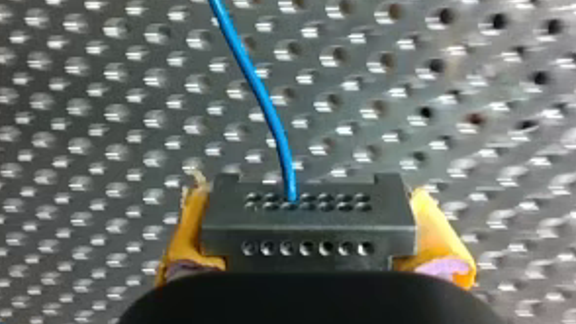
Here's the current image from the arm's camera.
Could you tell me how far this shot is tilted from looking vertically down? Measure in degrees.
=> 26
